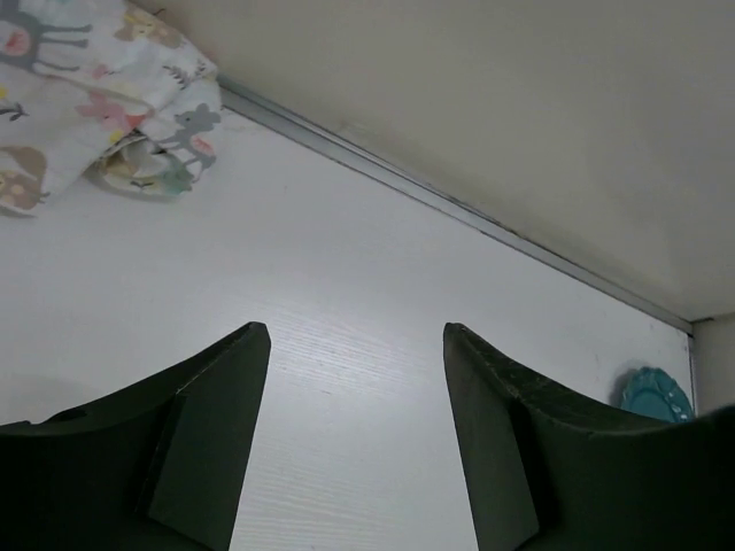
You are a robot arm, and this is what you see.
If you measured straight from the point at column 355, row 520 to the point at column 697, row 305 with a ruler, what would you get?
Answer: roughly 30.0 in
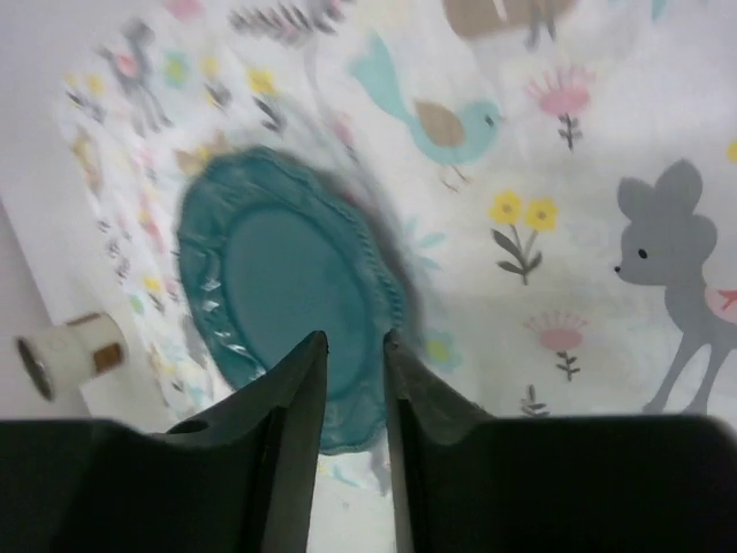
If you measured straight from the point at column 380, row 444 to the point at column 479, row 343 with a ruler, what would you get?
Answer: roughly 4.6 in
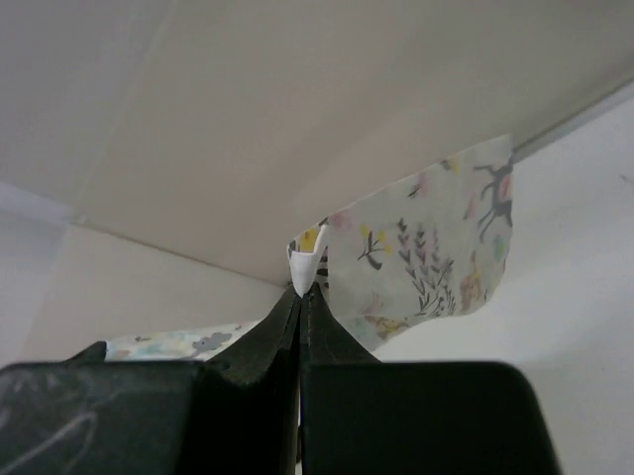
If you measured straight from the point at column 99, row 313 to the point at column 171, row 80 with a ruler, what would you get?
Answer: roughly 21.3 in
